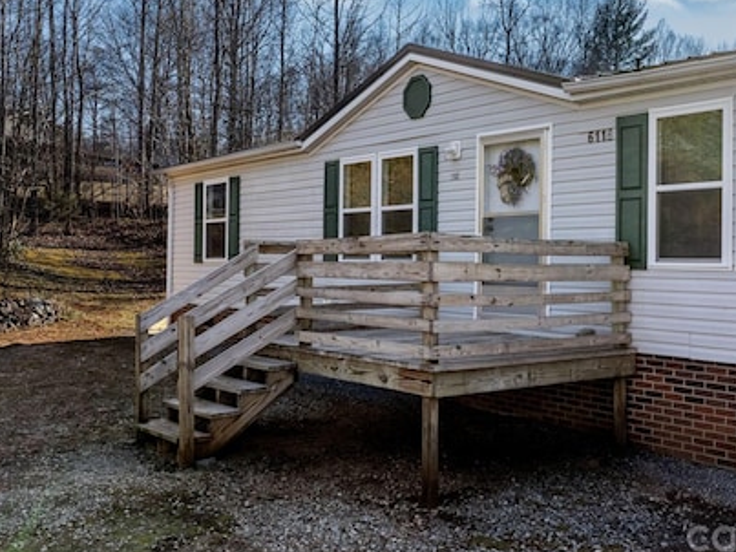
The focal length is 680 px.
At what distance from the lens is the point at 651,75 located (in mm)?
5385

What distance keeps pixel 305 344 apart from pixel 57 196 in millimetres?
15737

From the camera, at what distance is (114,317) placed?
1424 centimetres

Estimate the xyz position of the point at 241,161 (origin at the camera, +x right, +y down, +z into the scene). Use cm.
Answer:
(-182, -167, 1014)

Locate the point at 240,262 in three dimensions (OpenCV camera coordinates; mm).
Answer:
(-1204, -133, 6622)

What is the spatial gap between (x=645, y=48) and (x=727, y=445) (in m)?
17.6

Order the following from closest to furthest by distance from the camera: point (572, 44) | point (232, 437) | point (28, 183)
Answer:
point (232, 437) < point (28, 183) < point (572, 44)

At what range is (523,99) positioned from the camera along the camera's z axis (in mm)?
6495

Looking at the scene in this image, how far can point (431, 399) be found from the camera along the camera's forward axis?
15.4ft

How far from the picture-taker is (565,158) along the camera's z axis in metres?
6.20

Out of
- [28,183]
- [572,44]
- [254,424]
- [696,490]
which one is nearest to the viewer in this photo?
[696,490]

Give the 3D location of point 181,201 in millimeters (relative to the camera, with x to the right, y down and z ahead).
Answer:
(-3073, -1237, 11630)

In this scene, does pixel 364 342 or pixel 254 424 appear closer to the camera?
pixel 364 342

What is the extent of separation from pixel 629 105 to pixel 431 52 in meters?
2.31

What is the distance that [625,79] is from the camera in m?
5.54

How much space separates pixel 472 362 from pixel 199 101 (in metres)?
15.4

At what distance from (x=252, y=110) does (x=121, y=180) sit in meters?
5.32

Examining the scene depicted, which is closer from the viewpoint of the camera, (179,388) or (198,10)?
(179,388)

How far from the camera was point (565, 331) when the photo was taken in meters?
6.08

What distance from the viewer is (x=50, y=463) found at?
589cm

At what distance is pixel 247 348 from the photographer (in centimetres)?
587

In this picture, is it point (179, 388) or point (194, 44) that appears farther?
point (194, 44)

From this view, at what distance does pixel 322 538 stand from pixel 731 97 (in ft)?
14.5
